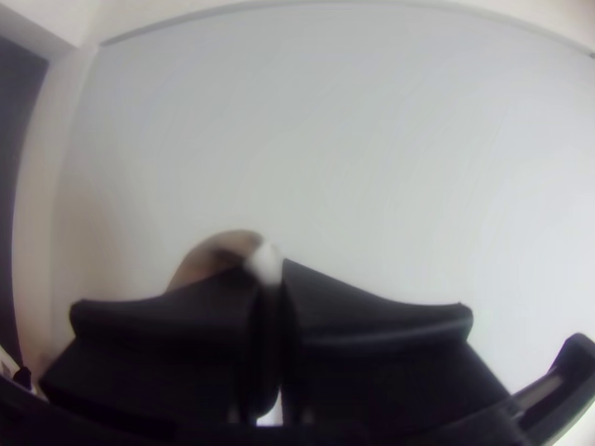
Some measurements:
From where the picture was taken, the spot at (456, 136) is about 49.4 centimetres away.
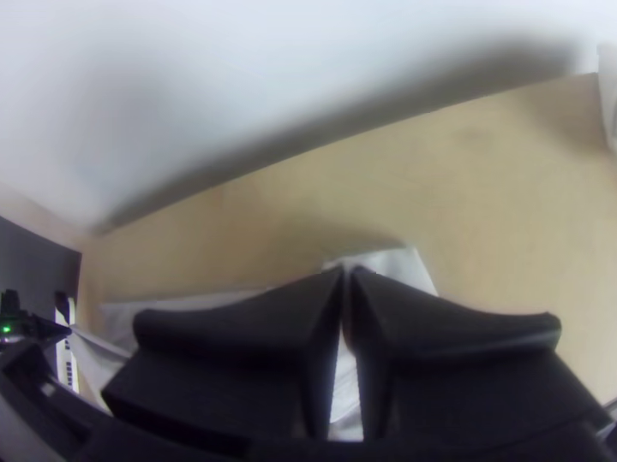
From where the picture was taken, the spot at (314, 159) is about 29.6 centimetres away.
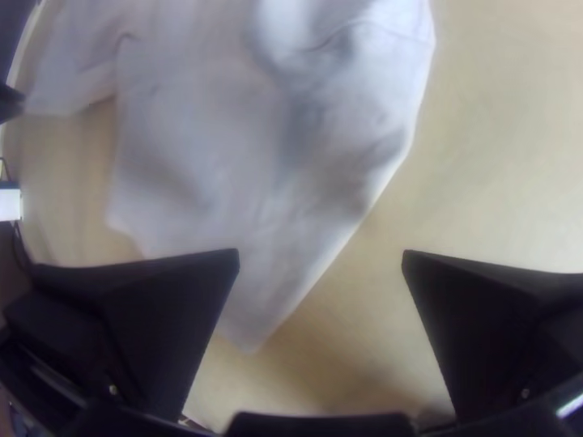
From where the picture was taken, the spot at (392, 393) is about 13.6 centimetres away.
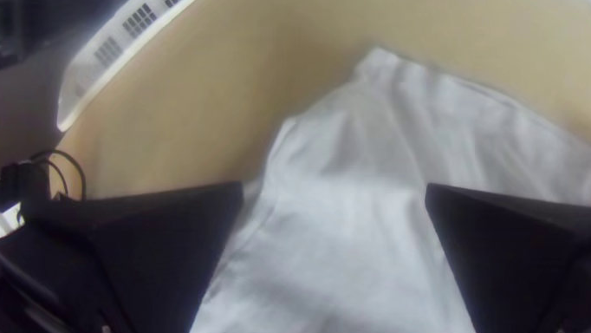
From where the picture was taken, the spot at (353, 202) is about 17.8 centimetres away.
